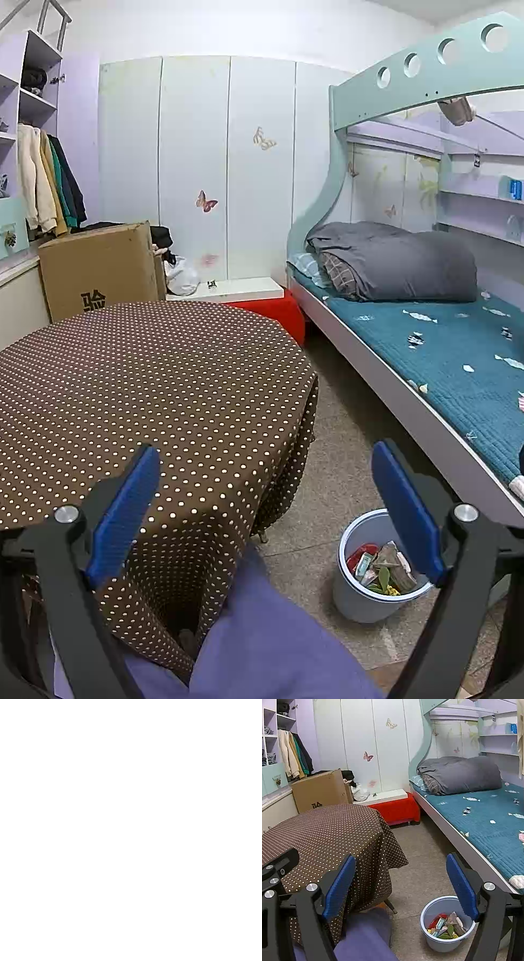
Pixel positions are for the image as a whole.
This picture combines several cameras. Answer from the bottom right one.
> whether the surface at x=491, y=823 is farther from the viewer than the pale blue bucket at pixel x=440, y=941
yep
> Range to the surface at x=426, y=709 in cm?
approx. 140.2 cm
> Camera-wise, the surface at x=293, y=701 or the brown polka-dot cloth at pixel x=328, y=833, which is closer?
the brown polka-dot cloth at pixel x=328, y=833
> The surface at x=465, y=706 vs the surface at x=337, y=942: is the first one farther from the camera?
yep
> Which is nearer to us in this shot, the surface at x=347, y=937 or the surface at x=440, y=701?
the surface at x=347, y=937
